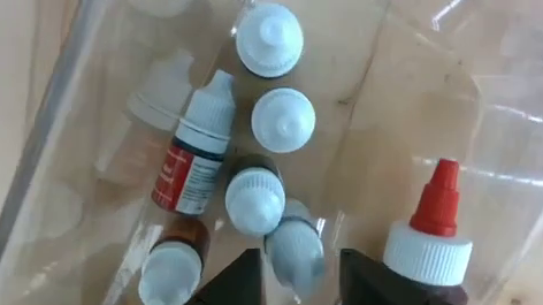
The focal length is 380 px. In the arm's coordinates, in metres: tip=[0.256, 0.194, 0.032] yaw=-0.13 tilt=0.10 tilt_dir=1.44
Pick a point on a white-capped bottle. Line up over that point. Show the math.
White-capped bottle: pixel (296, 246)
Spot straight below the gripper: (308, 268)
Offset right in the image ≈ -0.004 m
Offset up in the image ≈ 0.007 m
Image right, in the arm's axes = (cos(yaw), sin(yaw)) = (cos(-0.13), sin(-0.13)) = (0.992, -0.130)
Image up, in the arm's axes = (-sin(yaw), cos(yaw)) = (0.130, 0.992)
Move = offset right × image right + offset up × image up = -0.004 × (0.992, -0.130) + 0.007 × (0.130, 0.992) = (-0.003, 0.007) m
New position = tip + move = (0.256, 0.194) + (-0.003, 0.007) = (0.253, 0.201) m
Length of the move = √((-0.003)² + 0.007²) = 0.008 m
Lined up to begin with (within 0.02 m)? 0.008 < 0.02, so yes
